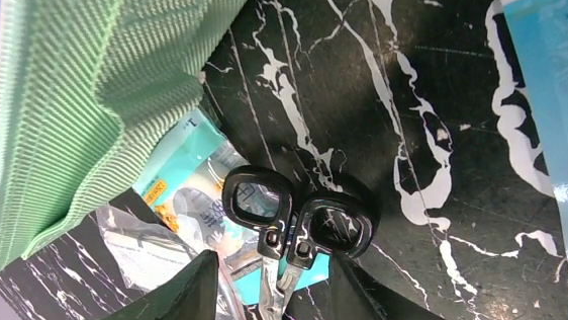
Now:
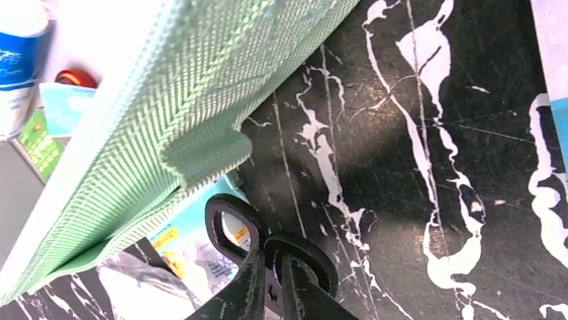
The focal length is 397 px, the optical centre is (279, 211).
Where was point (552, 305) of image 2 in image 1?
[527, 232]
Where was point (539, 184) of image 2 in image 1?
[502, 103]
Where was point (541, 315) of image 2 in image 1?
[517, 244]
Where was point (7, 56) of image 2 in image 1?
out of view
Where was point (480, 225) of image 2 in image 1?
[448, 154]
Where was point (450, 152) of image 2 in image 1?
[409, 77]
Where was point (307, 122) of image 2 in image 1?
[267, 61]
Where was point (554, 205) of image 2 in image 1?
[520, 123]
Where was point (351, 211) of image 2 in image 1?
[320, 152]
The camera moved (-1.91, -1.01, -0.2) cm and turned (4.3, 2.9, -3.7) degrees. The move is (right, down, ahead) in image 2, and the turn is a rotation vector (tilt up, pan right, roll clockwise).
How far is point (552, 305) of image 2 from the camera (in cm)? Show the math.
Match in image 1: (527, 232)
Lens distortion: small
With the camera's turn undone = (527, 232) rotated by (-4.3, -2.9, 3.7) degrees = (499, 276)
Disparity in x = 499 − 552 = -53 px
Pixels from centre = 499 − 279 = 220 px
Depth = (focal length × move right − pixels from centre × move ahead) ÷ disparity = (397 × (-1.91) − 220 × (-0.2)) ÷ (-53) = (-758.27 − (-44)) ÷ (-53) = -714.27 ÷ (-53) = 13.5 cm
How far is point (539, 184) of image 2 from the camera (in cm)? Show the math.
Match in image 1: (502, 103)
Lens distortion: small
With the camera's turn undone = (502, 103) rotated by (-4.3, -2.9, 3.7) degrees = (478, 150)
Disparity in x = 478 − 539 = -61 px
Pixels from centre = 478 − 279 = 199 px
Depth = (focal length × move right − pixels from centre × move ahead) ÷ disparity = (397 × (-1.91) − 199 × (-0.2)) ÷ (-61) = (-758.27 − (-39.8)) ÷ (-61) = -718.47 ÷ (-61) = 11.8 cm
